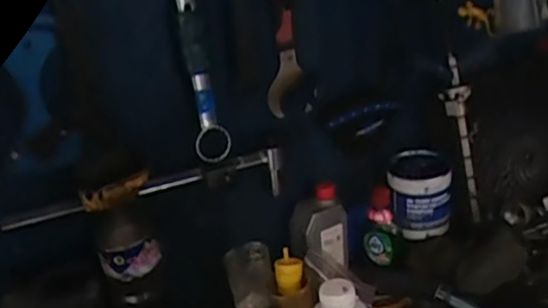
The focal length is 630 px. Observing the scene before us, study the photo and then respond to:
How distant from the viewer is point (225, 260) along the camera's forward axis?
38.17 inches

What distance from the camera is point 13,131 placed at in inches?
30.43

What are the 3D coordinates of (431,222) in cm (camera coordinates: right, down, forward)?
(25.3, 10.9, 100.7)

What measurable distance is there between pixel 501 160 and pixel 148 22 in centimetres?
63.2

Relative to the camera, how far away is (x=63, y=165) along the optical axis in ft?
2.636

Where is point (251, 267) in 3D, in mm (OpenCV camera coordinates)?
(-35, 179, 996)

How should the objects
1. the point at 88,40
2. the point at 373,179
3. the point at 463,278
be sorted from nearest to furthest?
the point at 88,40, the point at 463,278, the point at 373,179

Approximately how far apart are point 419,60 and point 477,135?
0.182 m

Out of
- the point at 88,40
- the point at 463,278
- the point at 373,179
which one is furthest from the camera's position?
the point at 373,179

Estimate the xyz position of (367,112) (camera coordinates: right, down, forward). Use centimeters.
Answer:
(14.5, -6.4, 97.9)

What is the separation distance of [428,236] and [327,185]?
7.67 inches

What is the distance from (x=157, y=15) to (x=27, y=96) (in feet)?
0.628

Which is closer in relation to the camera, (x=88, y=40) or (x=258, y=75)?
(x=88, y=40)

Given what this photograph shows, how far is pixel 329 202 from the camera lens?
38.34 inches

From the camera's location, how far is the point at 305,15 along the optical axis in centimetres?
94.4

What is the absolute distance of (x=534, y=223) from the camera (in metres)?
1.037

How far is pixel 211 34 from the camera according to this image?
85.8 cm

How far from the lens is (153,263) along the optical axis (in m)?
0.825

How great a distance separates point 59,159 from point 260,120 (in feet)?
0.965

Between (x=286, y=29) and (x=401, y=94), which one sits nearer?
(x=286, y=29)

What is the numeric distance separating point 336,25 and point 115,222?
0.426 meters

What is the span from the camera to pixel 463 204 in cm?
106.8
